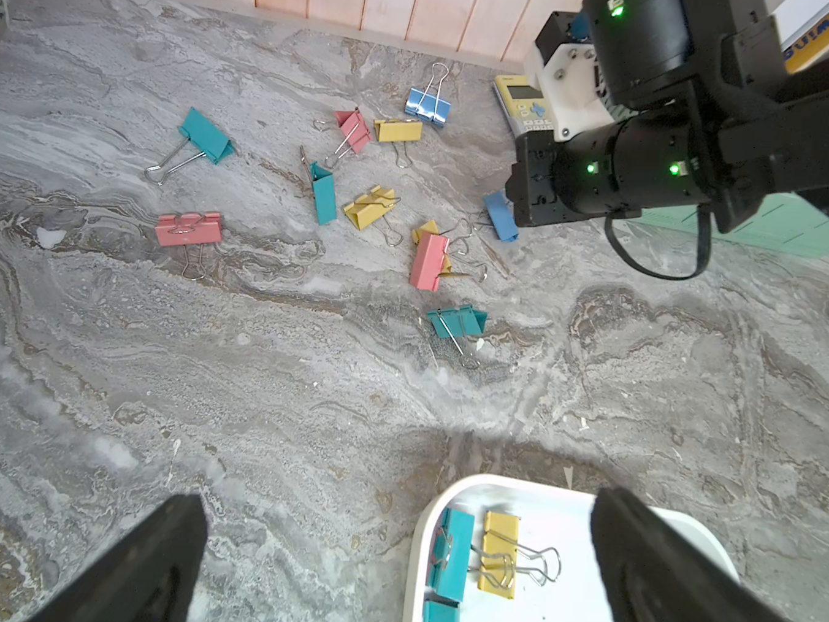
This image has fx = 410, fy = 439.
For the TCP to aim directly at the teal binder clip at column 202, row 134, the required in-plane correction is 19.2 cm left and 1.8 cm up.
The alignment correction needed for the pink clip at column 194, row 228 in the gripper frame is 17.7 cm left and 4.2 cm down.
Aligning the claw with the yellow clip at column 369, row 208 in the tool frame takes 2.8 cm left and 4.3 cm down.
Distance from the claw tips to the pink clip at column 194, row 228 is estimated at 32.7 cm.
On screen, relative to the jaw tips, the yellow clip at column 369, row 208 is higher.
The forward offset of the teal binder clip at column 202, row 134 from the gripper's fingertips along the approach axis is 35.6 cm.
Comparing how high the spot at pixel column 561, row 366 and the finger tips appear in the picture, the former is higher.
